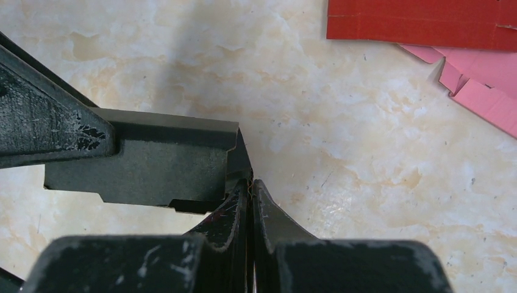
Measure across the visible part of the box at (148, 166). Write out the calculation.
True span ≈ 4.3 cm
Edges: (144, 204), (154, 113)
Span in the image = √((154 - 144)² + (204 - 113)²) = 92 px
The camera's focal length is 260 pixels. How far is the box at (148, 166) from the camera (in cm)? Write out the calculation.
Depth = focal length × true span / span in the image = 260 × 4.3 / 92 = 12.2 cm
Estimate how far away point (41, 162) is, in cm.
9.1
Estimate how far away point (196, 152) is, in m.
0.12
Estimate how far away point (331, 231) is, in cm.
25.6
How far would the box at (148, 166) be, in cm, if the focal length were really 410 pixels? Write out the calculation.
Depth = focal length × true span / span in the image = 410 × 4.3 / 92 = 19.2 cm
